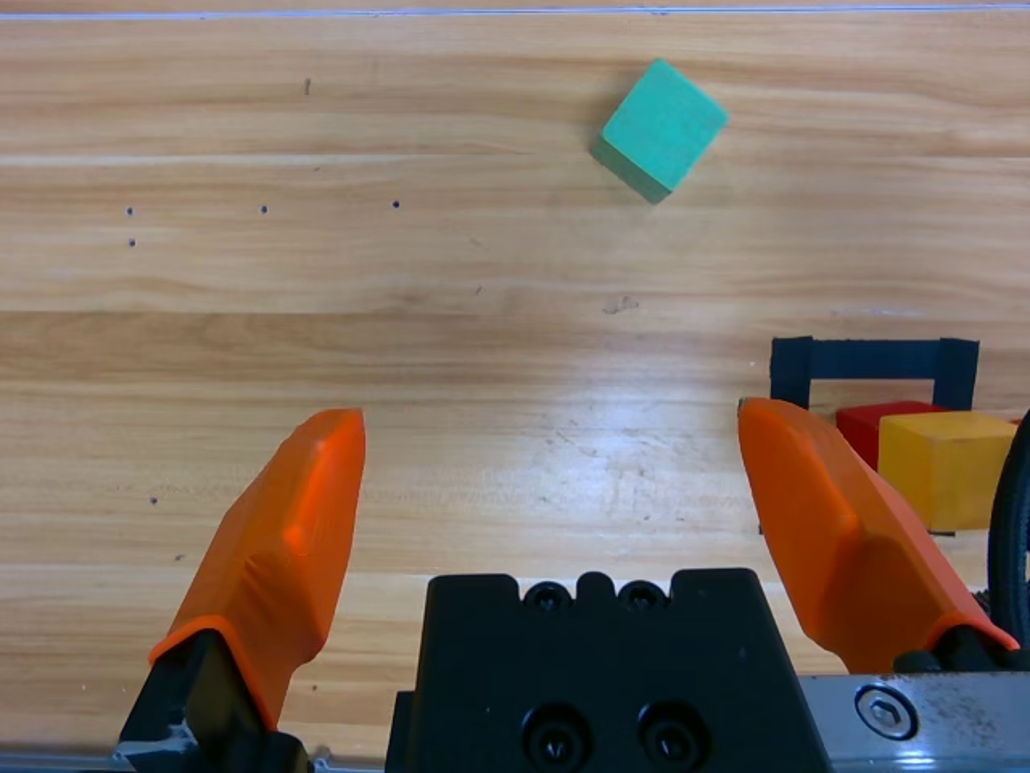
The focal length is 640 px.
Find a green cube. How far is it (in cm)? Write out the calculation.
Pixel: (663, 128)
Opposite edges: (622, 103), (695, 162)
Apparent size = sqrt((695 - 622)^2 + (162 - 103)^2) = 94 px
Actual size ≈ 3.9 cm
Distance = focal length * actual size / apparent size = 640 * 3.9 / 94 = 26.6 cm
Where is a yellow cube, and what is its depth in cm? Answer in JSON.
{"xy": [942, 459], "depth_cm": 24.3}
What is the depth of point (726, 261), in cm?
31.2
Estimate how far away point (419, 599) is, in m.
0.344
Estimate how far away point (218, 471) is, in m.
0.338
